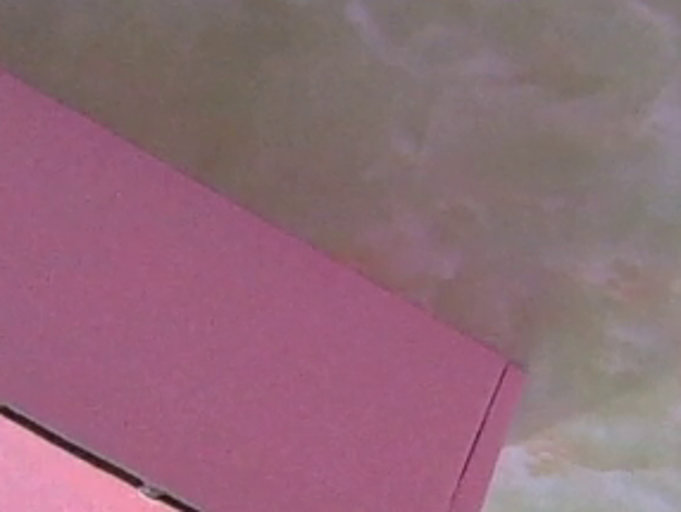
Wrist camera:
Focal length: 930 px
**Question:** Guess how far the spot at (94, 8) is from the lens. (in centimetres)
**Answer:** About 25.2cm

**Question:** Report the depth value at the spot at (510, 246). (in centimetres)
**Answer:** About 22.8cm

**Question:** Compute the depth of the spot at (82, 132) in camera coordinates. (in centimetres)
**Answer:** About 23.5cm

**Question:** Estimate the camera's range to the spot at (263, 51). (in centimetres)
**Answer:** About 24.1cm

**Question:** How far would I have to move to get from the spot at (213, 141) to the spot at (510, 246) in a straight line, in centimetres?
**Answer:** About 8.2cm

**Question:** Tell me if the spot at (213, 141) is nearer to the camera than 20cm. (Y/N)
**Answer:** N

